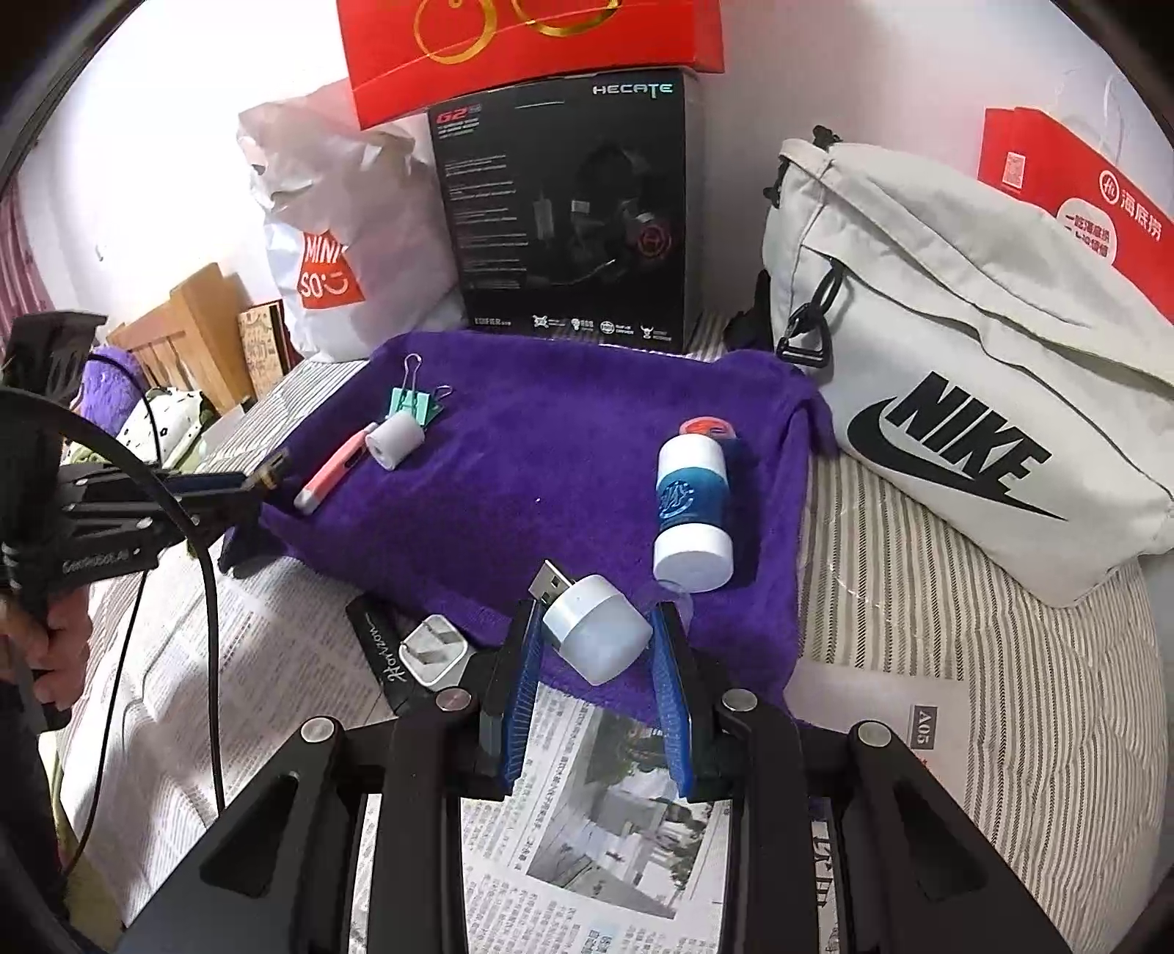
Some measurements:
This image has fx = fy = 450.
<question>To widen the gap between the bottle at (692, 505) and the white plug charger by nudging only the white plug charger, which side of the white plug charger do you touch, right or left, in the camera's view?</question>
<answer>Right</answer>
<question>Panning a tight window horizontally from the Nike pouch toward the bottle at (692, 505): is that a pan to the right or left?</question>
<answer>Left</answer>
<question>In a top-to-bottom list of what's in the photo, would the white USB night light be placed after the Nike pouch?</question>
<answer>Yes</answer>
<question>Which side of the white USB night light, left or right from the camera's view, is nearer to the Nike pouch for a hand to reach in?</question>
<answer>Right</answer>
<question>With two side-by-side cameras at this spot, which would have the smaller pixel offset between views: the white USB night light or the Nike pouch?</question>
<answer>The Nike pouch</answer>
